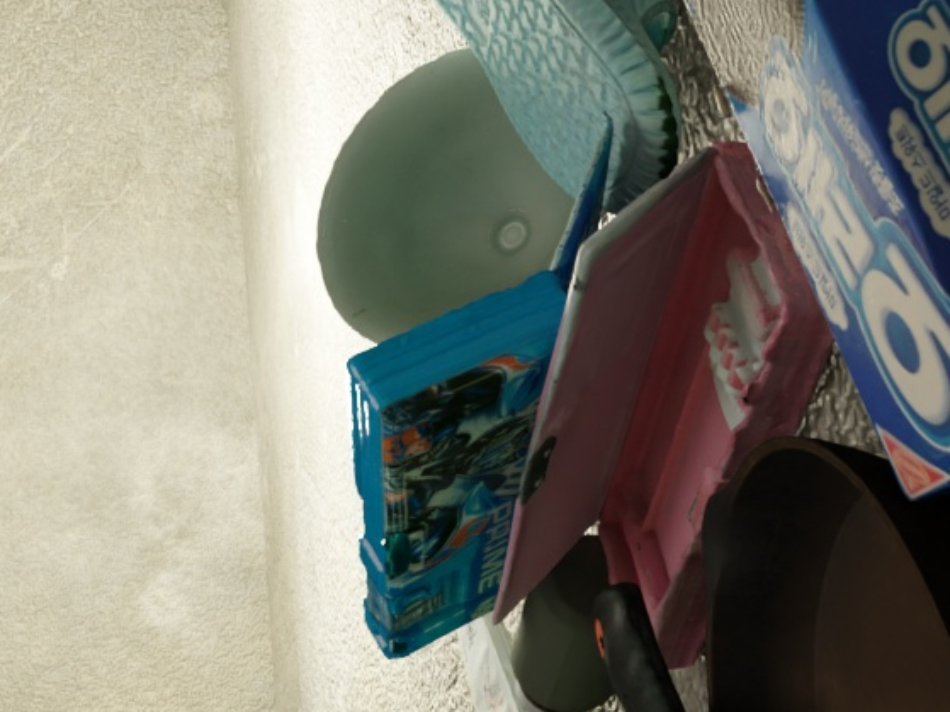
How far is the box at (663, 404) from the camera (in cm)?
61.9
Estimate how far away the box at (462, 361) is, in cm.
68.9
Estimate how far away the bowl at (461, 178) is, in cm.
79.3
